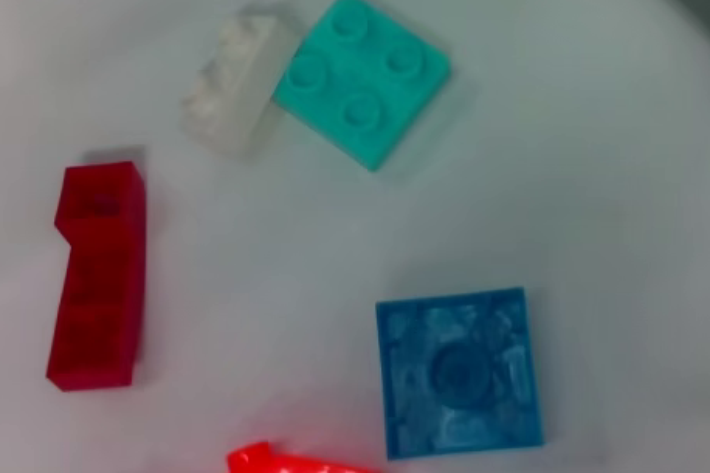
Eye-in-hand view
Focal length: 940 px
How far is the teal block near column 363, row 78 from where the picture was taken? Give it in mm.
219mm

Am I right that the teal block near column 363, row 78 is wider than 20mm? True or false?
True

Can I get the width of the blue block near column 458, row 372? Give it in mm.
32mm

